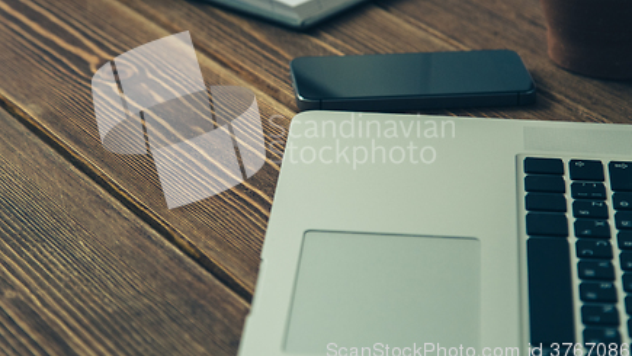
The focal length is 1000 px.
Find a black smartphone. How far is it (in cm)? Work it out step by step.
Position in the image: (413, 82)
Edge pixels: (294, 82), (532, 82)
Size in pixels = 532 − 294 = 238 px
Real size ≈ 12.4 cm
Depth = focal length × real size ÷ size in pixels = 1000 × 12.4 ÷ 238 = 52.1 cm
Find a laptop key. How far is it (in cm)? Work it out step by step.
Position in the image: (549, 291)
Edge pixels: (547, 237), (552, 342)
Size in pixels = √((552 − 547)² + (342 − 237)²) = 105 px
Real size ≈ 4.1 cm
Depth = focal length × real size ÷ size in pixels = 1000 × 4.1 ÷ 105 = 39.0 cm
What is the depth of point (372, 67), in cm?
53.5
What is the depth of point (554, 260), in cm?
40.7
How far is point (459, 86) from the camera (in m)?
0.52
